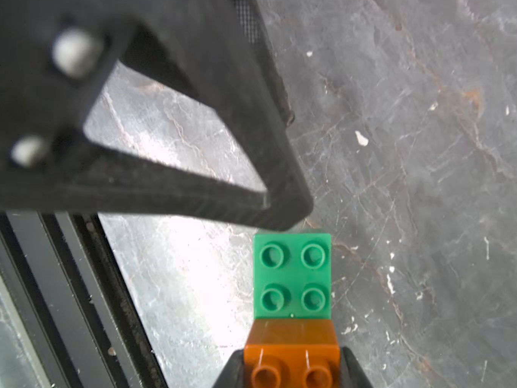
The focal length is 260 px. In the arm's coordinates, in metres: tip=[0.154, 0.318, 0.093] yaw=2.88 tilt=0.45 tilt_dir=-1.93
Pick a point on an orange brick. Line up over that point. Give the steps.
Orange brick: pixel (294, 383)
Going straight down, the gripper lands at: (291, 362)
Offset right in the picture ≈ 0.000 m
Offset up in the picture ≈ 0.001 m
Picture right, in the arm's axes = (cos(yaw), sin(yaw)) = (cos(2.88), sin(2.88)) = (-0.966, 0.259)
Picture up, in the arm's axes = (-sin(yaw), cos(yaw)) = (-0.259, -0.966)
Move = offset right × picture right + offset up × picture up = 0.000 × (-0.966, 0.259) + 0.001 × (-0.259, -0.966) = (0.000, -0.001) m
New position = tip + move = (0.154, 0.318) + (0.000, -0.001) = (0.154, 0.317) m
Distance to move = √(0.000² + (-0.001)²) = 0.001 m
Lined up to begin with (within 0.02 m)? 0.001 < 0.02, so yes
